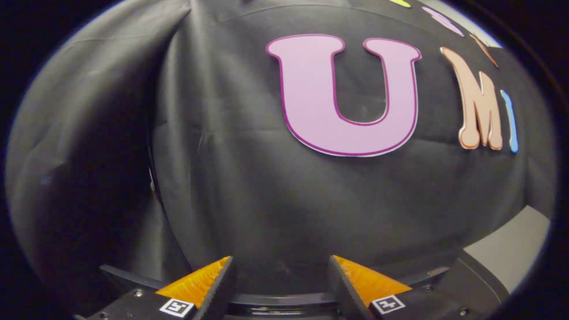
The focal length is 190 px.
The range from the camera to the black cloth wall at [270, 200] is 353 millimeters.
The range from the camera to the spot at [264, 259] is 362 millimeters.
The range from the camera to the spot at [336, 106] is 322 millimeters.
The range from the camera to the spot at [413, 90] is 281 millimeters.
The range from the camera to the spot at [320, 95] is 322 millimeters.
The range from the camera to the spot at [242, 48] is 310 millimeters.
